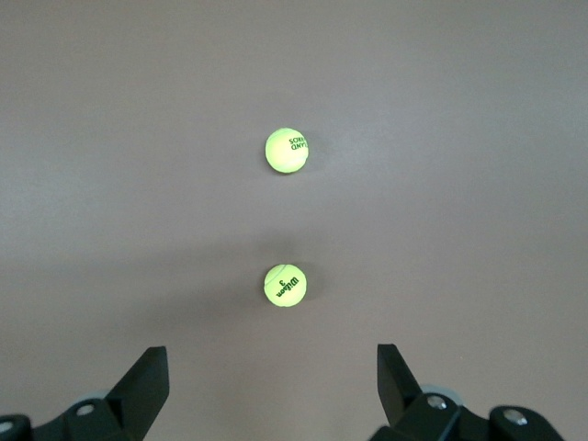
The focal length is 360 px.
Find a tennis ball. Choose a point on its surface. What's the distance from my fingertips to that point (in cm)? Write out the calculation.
Where the fingertips would meet: at (272, 351), depth ≈ 16.4 cm
Tennis ball: at (285, 285), depth ≈ 54.6 cm
Ahead = object depth − fingertip depth = 54.6 − 16.4 = 38.2 cm
Right of the fingertips ≈ -0.6 cm
Down from the fingertips ≈ 3.7 cm
Distance = √(ahead² + right² + down²) = √(38.2² + (-0.6)² + 3.7²) = 38.4 cm
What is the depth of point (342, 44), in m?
0.575
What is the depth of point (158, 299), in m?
0.610
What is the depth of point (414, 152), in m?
0.592
